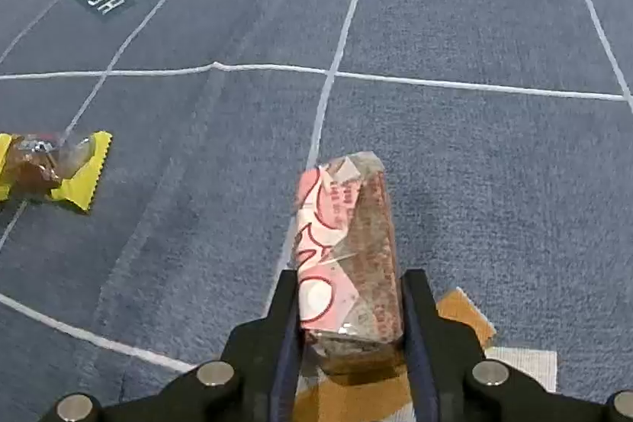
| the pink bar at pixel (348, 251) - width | 2.3 centimetres |
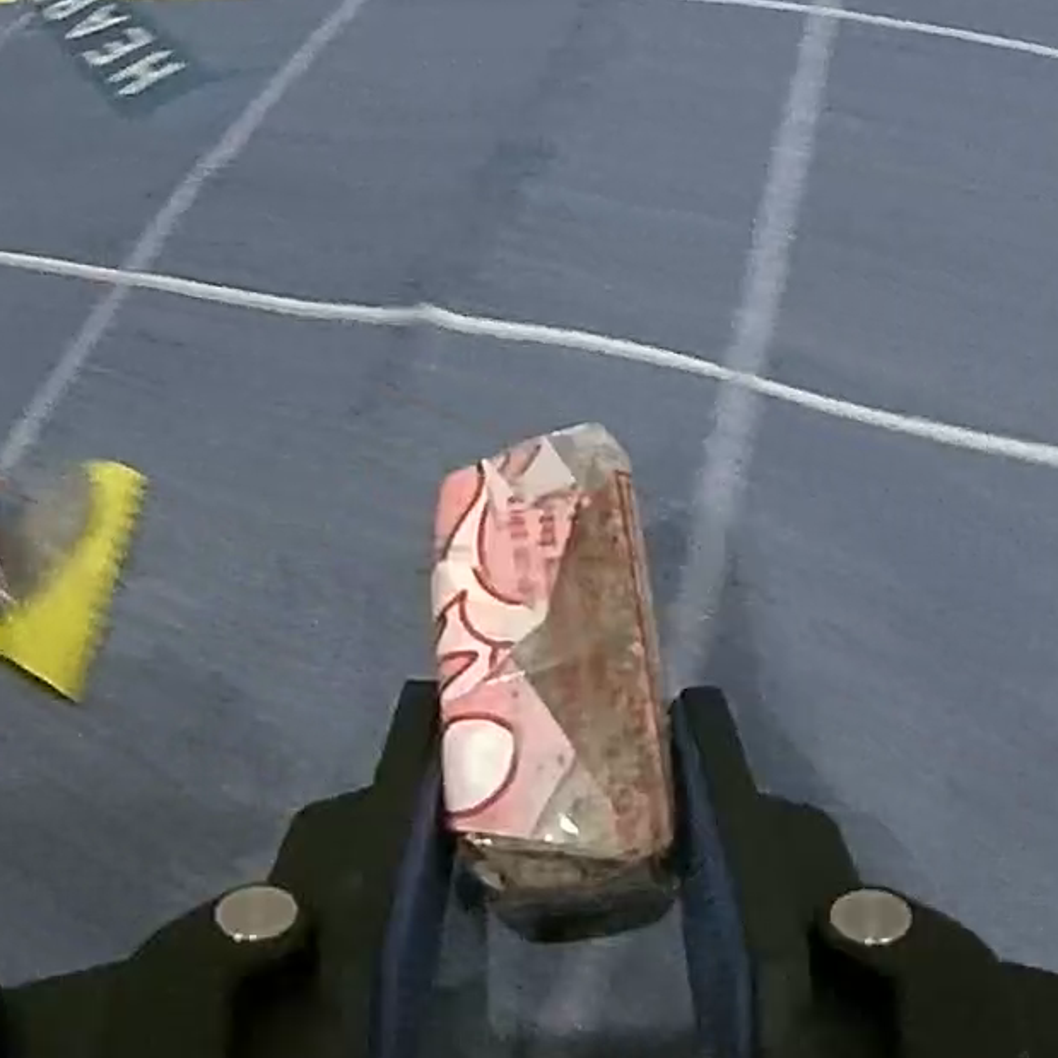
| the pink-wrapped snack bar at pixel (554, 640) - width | 2.3 centimetres |
